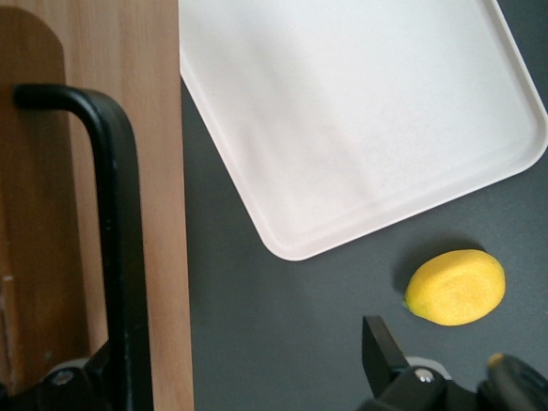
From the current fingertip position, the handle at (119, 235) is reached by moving 3.5 cm to the left, 4.8 cm up and 4.4 cm back.
